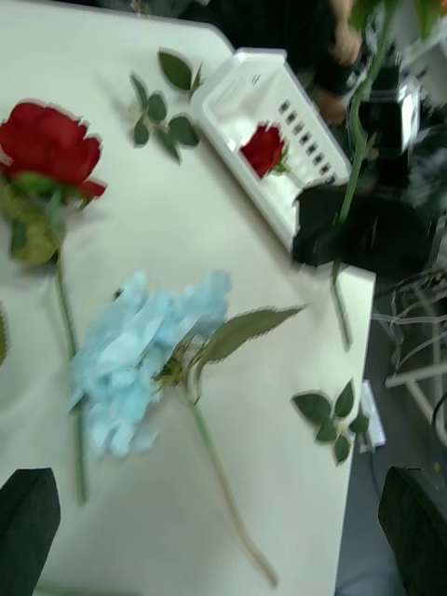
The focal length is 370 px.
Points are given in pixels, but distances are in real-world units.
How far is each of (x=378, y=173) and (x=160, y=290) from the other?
0.235 m

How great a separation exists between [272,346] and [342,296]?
314 millimetres

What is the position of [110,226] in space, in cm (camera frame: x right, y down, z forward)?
(-11.5, -7.4, 37.8)

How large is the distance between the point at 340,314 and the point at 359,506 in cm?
159.7

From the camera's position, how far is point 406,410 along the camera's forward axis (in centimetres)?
273.9

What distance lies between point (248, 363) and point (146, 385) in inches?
8.85

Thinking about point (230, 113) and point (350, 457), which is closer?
point (350, 457)

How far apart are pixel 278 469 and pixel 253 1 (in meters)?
1.381

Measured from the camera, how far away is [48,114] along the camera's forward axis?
0.287m

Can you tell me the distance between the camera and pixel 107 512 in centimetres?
26.5

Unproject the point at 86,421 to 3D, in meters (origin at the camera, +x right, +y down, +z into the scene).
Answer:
(-0.104, 0.094, 0.278)

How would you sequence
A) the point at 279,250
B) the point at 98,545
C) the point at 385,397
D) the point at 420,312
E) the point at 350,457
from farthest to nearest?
1. the point at 420,312
2. the point at 385,397
3. the point at 279,250
4. the point at 350,457
5. the point at 98,545

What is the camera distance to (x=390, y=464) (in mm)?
2235

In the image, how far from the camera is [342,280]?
2.581 feet

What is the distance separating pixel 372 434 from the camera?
6.793ft

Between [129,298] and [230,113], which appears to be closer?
[129,298]

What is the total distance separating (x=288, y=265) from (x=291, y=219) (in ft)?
0.418

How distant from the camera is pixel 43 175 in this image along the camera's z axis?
0.947ft

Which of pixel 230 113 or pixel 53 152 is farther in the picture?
pixel 230 113

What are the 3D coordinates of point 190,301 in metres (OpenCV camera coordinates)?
(-0.024, 0.002, 0.287)

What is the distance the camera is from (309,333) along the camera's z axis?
58.9 centimetres

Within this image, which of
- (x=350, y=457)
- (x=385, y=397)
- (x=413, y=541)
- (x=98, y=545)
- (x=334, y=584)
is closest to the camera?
(x=413, y=541)

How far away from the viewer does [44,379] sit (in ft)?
0.889
